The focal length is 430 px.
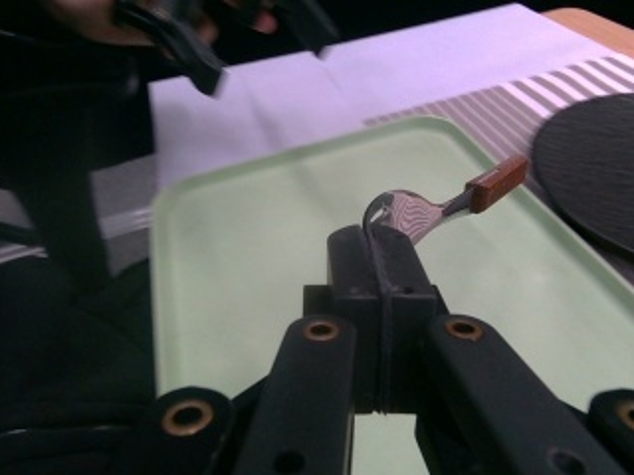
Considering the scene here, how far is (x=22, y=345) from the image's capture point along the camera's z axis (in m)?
0.246

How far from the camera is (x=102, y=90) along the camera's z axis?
0.388 metres

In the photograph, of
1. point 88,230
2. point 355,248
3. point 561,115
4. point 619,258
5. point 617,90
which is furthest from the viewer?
point 88,230

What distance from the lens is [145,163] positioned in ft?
5.445

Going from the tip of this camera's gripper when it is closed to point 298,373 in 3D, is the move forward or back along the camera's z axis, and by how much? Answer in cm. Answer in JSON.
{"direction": "back", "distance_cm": 4.9}

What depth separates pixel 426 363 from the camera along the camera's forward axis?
0.242 feet

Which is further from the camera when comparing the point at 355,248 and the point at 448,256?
the point at 448,256

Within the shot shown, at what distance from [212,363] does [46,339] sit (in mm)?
101

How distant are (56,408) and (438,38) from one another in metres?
0.527

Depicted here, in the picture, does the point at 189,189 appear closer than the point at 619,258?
No

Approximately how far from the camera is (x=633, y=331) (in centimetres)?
23.0

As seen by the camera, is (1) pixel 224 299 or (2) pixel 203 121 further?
(2) pixel 203 121

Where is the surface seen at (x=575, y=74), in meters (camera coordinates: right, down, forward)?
(0.263, -0.166, 0.428)

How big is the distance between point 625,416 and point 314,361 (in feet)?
0.141

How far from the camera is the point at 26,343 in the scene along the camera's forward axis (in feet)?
0.812

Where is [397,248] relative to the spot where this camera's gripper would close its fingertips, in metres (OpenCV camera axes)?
(0.010, -0.004, 0.001)

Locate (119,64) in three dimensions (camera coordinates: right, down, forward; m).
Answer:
(-0.174, -0.153, 0.382)

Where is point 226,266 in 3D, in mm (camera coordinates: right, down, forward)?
(-63, 20, 303)

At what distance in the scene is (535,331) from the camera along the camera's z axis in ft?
0.782

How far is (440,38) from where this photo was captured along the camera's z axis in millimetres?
520

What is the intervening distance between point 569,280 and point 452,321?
22.4 cm

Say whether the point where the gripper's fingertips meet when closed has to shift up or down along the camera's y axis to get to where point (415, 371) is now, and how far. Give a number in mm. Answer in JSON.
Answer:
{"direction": "down", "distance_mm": 19}

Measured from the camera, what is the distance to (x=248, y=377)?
0.242m

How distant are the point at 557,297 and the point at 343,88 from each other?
12.21 inches

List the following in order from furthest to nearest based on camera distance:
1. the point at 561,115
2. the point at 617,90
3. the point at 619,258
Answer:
1. the point at 617,90
2. the point at 561,115
3. the point at 619,258

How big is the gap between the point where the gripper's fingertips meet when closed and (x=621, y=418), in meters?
0.066

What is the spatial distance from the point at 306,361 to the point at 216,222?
0.921 feet
